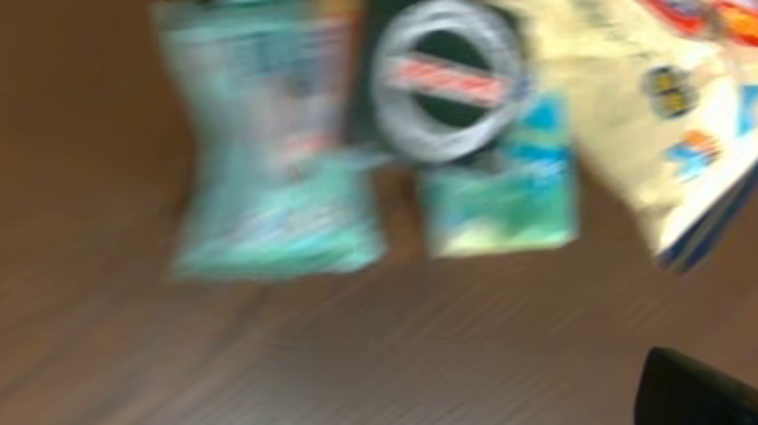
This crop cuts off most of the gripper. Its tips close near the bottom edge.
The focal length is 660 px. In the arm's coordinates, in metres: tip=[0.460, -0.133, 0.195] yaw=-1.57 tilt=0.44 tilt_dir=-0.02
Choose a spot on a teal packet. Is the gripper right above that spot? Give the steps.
Teal packet: at (281, 222)
Going straight down, the gripper lands at: (280, 267)
Error right in the image ≈ 0.000 m
Error up in the image ≈ 0.019 m
Image right, in the arm's axes = (cos(yaw), sin(yaw)) = (cos(-1.57), sin(-1.57)) = (0.001, -1.000)
Image up, in the arm's axes = (-sin(yaw), cos(yaw)) = (1.000, 0.001)
Move = error right · image right + error up · image up = 0.000 · (0.001, -1.000) + 0.019 · (1.000, 0.001) = (0.019, 0.000) m
Goal = tip + move = (0.460, -0.133) + (0.019, 0.000) = (0.479, -0.133) m
Length of the move = √(0.019² + 0.000²) = 0.019 m
Lined up (within 0.02 m)? 0.019 < 0.02, so yes
